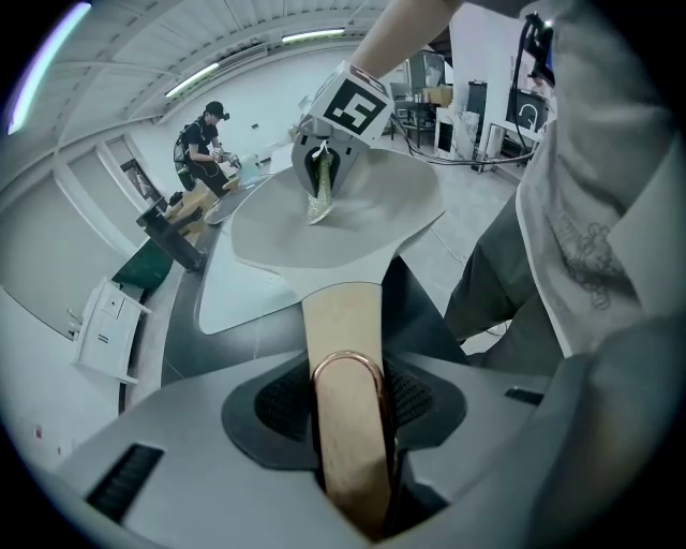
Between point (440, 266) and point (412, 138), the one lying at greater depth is point (412, 138).
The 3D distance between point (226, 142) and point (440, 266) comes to eighteen feet.
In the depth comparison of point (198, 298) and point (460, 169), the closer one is point (198, 298).
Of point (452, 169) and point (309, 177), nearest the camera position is point (309, 177).
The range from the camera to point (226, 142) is ten feet.
